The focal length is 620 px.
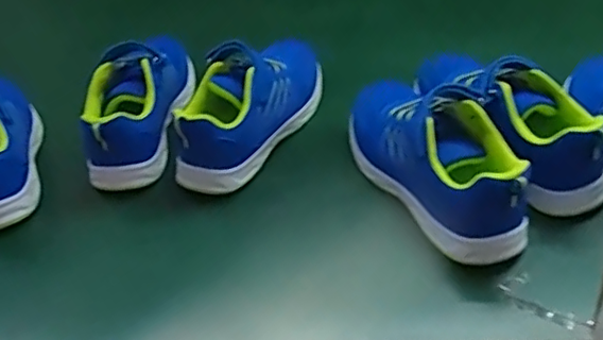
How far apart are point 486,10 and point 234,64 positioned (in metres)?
0.610

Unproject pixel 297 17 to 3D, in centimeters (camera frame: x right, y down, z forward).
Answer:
(-0.7, -27.5, 111.3)

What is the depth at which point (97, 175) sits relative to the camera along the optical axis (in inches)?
23.58

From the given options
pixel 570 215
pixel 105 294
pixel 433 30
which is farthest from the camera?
pixel 433 30

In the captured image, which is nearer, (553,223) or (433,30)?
(553,223)

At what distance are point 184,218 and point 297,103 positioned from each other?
0.167 metres

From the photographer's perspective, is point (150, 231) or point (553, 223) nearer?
point (553, 223)

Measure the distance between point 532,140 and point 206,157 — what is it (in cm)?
28.8

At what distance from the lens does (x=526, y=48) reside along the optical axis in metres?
1.113

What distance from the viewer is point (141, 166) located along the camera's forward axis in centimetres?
60.6

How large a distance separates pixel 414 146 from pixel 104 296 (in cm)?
37.0

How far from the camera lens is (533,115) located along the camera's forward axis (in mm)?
551

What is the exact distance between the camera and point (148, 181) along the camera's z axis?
0.614 m

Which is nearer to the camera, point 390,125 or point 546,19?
point 390,125

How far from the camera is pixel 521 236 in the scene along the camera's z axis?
19.59 inches

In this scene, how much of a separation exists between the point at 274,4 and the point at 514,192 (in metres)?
0.742

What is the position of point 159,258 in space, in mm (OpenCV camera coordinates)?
(-143, 89, 622)

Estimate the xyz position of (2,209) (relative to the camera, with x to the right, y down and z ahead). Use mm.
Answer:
(-279, 37, 577)

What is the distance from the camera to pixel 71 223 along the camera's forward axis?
0.612 meters

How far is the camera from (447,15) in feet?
3.490

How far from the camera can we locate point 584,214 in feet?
1.719

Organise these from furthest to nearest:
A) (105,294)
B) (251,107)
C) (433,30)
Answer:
(433,30) > (105,294) > (251,107)

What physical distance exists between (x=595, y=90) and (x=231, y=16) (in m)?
0.690
